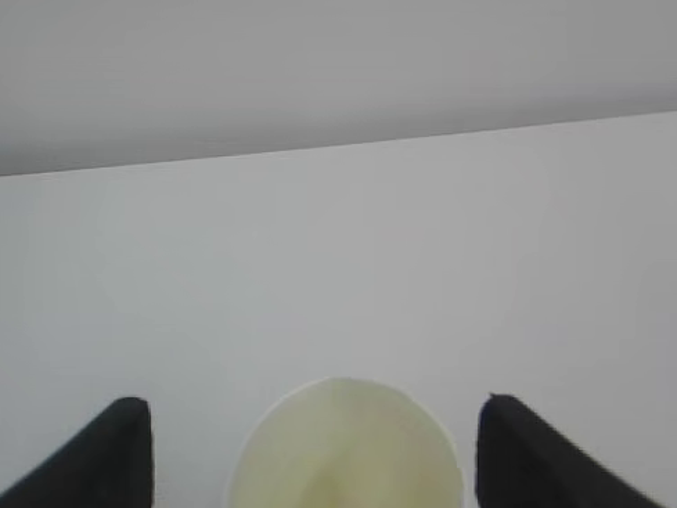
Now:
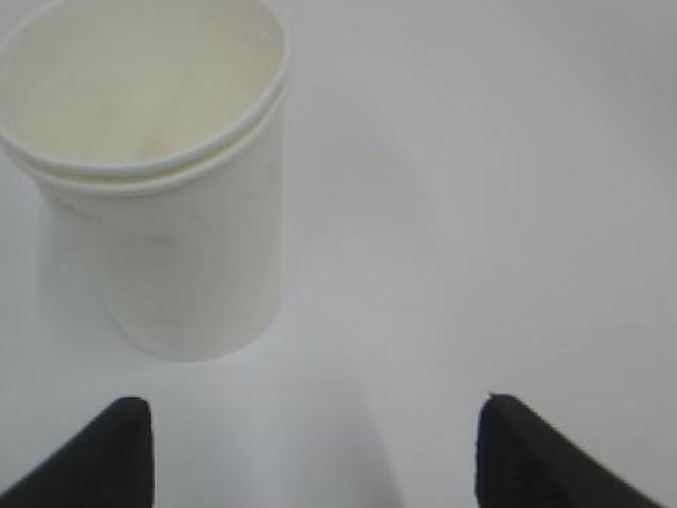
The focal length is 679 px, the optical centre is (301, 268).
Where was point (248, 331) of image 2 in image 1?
out of view
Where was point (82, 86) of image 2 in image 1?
[279, 459]
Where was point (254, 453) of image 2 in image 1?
out of view
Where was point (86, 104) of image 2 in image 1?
[279, 470]
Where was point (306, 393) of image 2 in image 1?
out of view
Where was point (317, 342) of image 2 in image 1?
out of view
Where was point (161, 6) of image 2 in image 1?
[349, 399]
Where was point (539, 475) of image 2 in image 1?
on the gripper
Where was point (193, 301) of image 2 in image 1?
out of view
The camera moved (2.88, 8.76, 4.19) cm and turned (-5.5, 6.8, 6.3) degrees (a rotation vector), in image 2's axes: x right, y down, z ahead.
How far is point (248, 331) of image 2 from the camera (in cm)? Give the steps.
Same point in image 1: out of view, so can't triangulate
Estimated depth ≈ 19.7 cm
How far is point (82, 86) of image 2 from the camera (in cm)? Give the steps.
Same point in image 1: (279, 459)
Lens distortion: small
Corrected for the turn = (279, 459) rotated by (5.5, -6.8, -6.3) degrees = (217, 397)
Parallax in y = 397 - 86 = 311 px
Pixels from centre = 397 - 268 = 129 px
Depth = (focal length * move down - pixels from centre * move ahead) / parallax = (679 * 8.76 - 129 * 4.19) / 311 = (5948.04 - 540.51) / 311 = 5407.53 / 311 = 17.4 cm
